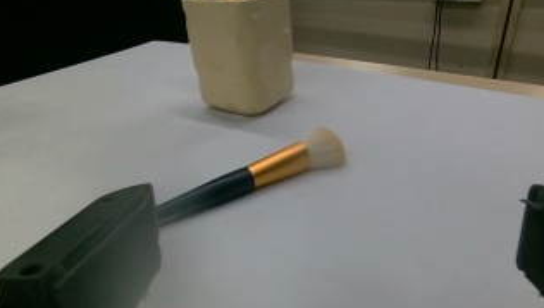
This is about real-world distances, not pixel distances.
The spot at pixel column 135, row 80 lies at a distance from the spot at pixel column 388, row 179 of about 38.3 centimetres.
The spot at pixel column 18, row 217 lies at a distance from the loose brush at column 259, row 172 of about 16.9 centimetres.
The cup at column 238, row 47 lies at a distance from the spot at pixel column 102, row 135 of about 15.7 centimetres.
The spot at pixel column 479, row 40 lies at a distance from the spot at pixel column 298, row 45 of about 78.1 centimetres.
